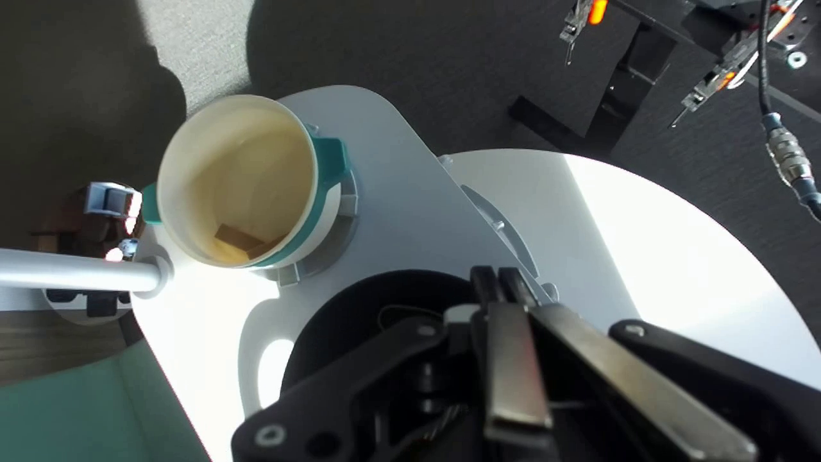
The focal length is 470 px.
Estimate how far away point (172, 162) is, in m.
0.34
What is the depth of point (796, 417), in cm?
9.4
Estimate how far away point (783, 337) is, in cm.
70.4
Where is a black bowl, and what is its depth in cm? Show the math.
Location: (356, 325)
Opposite edges: (292, 349), (456, 276)
Apparent size = sqrt((456 - 292)^2 + (349 - 276)^2) = 180 px
True size ≈ 11.0 cm
Distance from the camera = focal length * true size / apparent size = 470 * 11.0 / 180 = 28.7 cm
